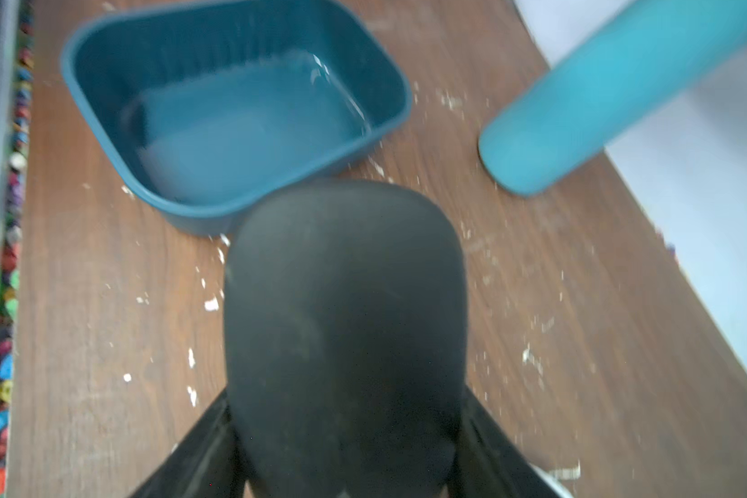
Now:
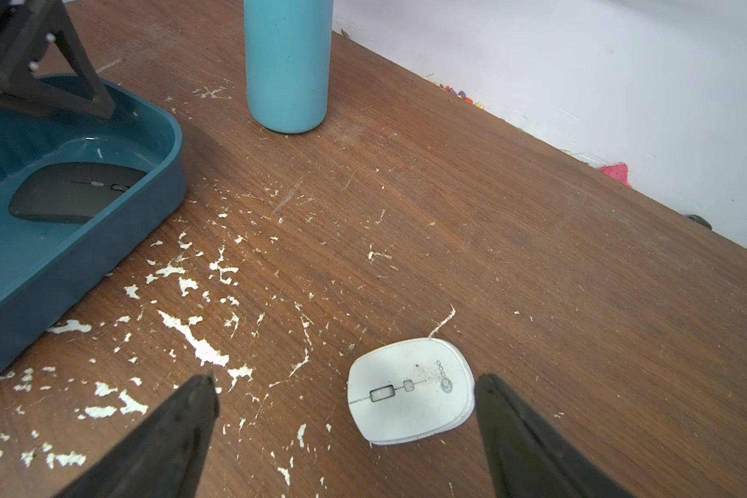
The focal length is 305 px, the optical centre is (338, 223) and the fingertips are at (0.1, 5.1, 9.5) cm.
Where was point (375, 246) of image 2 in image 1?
[532, 349]
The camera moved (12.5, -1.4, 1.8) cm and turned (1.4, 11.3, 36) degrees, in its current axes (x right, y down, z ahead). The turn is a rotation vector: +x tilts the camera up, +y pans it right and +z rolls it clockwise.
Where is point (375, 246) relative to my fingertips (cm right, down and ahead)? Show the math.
Match in image 1: (532, 349)
Lens distortion: small
With the camera's turn undone = (532, 349) rotated by (-1.4, -11.3, -36) degrees = (493, 236)
Shift in x = 493 - 375 = 118 px
Pixels from centre = 493 - 338 = 155 px
Depth = (focal length * move right - pixels from centre * move ahead) / shift = (305 * 12.5 - 155 * 1.8) / 118 = (3812.5 - 279) / 118 = 3533.5 / 118 = 29.9 cm
Right of the camera: about 3.6 cm
Down from the camera: about 2.1 cm
From the fingertips = (right, down, depth) - fingertips = (3.6, 2.1, 29.9) - (0.1, 5.1, 9.5) = (3.5, -3.0, 20.4) cm
Between the fingers? no
